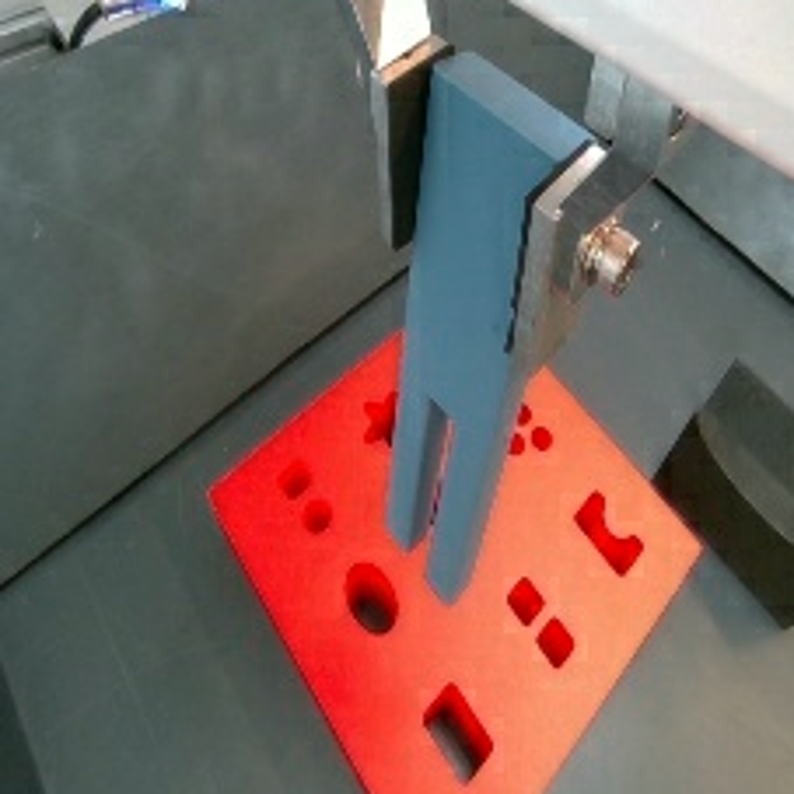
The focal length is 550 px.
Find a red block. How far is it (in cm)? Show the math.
Location: (463, 711)
Opposite edges: (315, 697), (613, 448)
Span in the image = √((613 − 315)² + (697 − 448)²) = 388 px
Real span ≈ 22.4 cm
Distance = focal length × real span ÷ span in the image = 550 × 22.4 ÷ 388 = 31.8 cm
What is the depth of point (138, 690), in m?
0.330
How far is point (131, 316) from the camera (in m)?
0.375
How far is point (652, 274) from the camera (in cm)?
52.5
